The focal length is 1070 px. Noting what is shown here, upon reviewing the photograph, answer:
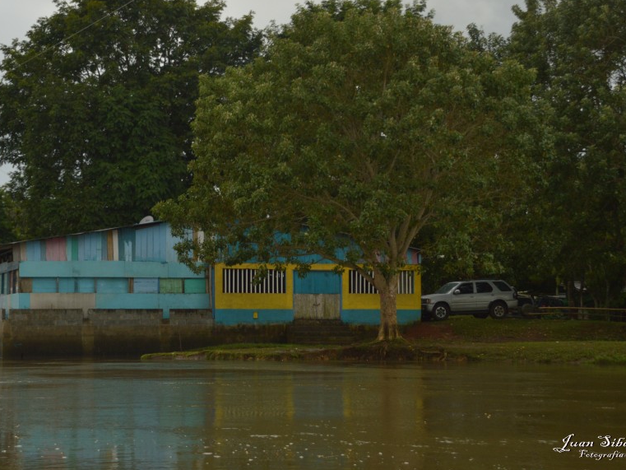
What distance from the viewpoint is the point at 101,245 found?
1707 inches

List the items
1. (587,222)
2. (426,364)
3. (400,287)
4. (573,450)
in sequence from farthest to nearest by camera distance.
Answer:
(400,287) > (587,222) > (426,364) > (573,450)

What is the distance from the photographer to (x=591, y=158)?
35.5 m

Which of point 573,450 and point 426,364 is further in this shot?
point 426,364

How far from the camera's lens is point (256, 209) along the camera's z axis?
97.2ft

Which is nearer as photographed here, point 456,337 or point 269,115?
point 269,115

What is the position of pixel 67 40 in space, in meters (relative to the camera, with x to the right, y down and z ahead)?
(-12.95, -10.22, 55.99)

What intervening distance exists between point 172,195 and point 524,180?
25.5 metres

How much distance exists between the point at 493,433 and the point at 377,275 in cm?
2211

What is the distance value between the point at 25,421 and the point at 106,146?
42.1 meters

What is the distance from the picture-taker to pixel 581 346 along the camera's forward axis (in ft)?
96.0

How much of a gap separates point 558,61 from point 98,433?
29762mm

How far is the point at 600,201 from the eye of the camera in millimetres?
37361

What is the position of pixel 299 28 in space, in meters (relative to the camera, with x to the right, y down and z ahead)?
(-0.40, -5.93, 30.73)

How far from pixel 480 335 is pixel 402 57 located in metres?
15.0

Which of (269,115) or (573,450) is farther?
(269,115)

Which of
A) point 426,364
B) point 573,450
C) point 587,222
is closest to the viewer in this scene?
point 573,450

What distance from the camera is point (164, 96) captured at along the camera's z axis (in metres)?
54.5

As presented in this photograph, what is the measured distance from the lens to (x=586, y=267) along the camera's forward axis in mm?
41955

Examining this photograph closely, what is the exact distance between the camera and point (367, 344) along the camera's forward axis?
3148 centimetres

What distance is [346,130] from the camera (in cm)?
3022

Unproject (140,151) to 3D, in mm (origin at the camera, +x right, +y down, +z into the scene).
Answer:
(-8572, -4123, 52973)

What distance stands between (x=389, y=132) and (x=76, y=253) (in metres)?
18.8
